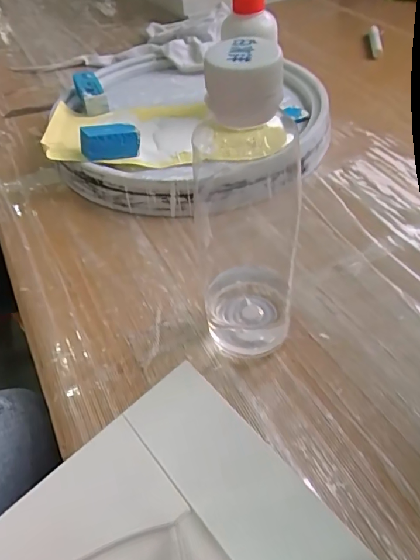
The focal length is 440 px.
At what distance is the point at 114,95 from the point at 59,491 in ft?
1.504

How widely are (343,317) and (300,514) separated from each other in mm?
148

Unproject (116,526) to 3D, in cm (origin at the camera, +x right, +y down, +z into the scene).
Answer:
(-4.8, 12.6, 22.5)

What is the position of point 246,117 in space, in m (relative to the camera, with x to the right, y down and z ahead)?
(0.015, -0.067, 0.184)

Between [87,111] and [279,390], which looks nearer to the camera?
[279,390]

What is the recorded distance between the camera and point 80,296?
0.344 meters

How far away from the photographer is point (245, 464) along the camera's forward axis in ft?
0.755

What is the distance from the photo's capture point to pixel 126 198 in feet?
1.314

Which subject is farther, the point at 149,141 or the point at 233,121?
the point at 149,141

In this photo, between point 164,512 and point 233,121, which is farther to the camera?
point 164,512

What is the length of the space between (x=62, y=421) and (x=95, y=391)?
0.088 ft

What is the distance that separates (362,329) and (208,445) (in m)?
0.140

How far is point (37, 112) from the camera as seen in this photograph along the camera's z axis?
0.553m

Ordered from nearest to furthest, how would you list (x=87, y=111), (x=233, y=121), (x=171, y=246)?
(x=233, y=121) < (x=171, y=246) < (x=87, y=111)

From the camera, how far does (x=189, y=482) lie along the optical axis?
0.759 feet

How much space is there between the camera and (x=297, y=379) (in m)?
0.287

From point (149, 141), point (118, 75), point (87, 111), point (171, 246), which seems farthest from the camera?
point (118, 75)

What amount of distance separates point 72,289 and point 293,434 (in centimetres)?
19.8

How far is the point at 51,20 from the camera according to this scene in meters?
0.880

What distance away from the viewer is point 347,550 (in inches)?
7.66

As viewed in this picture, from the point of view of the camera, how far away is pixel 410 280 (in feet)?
1.103

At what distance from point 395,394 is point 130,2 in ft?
3.174

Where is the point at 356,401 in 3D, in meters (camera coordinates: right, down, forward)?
(0.091, 0.076, 0.274)
